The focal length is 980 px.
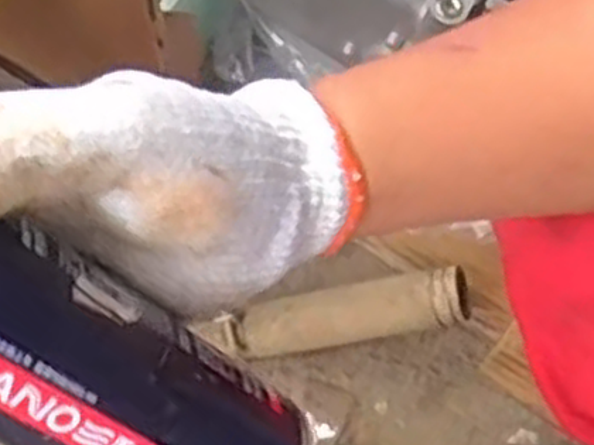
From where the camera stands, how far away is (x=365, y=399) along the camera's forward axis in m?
0.78

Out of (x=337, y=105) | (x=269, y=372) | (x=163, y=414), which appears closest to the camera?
(x=163, y=414)

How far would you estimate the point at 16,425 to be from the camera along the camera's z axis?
27.3 centimetres

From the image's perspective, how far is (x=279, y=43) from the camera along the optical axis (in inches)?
28.14

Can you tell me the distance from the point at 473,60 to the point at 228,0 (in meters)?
0.45

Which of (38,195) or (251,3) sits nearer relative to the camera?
(38,195)

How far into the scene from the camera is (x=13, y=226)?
0.27 m

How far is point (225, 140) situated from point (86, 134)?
4.2cm

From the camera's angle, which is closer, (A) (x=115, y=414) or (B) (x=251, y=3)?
(A) (x=115, y=414)

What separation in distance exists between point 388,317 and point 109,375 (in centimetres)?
45.6

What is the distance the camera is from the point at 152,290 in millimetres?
320

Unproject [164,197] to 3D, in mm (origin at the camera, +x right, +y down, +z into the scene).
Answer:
(-37, -7, 277)

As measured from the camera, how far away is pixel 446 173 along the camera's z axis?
0.33 m

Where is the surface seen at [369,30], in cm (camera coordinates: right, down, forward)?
(4.9, -13.0, 66.5)

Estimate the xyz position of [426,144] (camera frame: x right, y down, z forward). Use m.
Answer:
(0.043, -0.026, 0.323)

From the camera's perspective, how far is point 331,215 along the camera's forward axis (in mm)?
321

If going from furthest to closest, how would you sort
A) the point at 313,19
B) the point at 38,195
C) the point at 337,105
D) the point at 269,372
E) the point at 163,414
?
the point at 269,372, the point at 313,19, the point at 337,105, the point at 163,414, the point at 38,195

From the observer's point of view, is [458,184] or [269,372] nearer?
[458,184]

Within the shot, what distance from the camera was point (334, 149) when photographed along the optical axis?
0.31 metres

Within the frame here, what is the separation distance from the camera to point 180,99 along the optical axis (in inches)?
11.03

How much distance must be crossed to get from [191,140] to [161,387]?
0.08 metres

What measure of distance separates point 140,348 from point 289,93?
9.4 centimetres

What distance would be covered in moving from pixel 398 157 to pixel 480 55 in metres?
0.04
